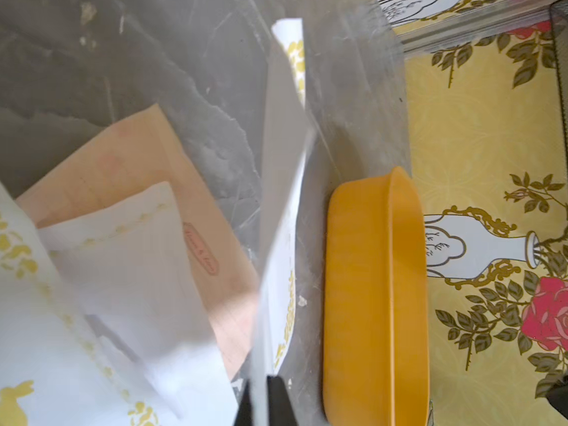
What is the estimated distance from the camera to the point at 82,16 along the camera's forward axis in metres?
0.133

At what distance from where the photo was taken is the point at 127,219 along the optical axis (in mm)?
128

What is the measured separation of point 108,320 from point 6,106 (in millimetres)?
80

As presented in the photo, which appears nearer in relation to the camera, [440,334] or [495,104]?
[495,104]

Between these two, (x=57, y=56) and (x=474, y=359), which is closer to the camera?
(x=57, y=56)

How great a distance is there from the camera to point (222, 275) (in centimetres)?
17.9

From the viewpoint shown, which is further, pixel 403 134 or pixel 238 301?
pixel 403 134

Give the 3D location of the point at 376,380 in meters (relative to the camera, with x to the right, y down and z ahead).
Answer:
(0.070, 0.120, 0.267)

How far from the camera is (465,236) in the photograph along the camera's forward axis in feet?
2.385

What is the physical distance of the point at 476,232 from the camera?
717 mm

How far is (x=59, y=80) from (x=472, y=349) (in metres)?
0.814

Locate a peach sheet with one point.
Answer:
(139, 152)

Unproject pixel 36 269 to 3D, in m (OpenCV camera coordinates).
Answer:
(-0.080, 0.017, 0.103)

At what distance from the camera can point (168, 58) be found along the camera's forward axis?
0.566 ft

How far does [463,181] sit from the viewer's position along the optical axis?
2.389 feet

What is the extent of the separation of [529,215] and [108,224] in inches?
30.09

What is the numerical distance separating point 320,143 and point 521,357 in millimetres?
627

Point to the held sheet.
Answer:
(282, 162)

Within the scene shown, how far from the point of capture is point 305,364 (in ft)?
0.924
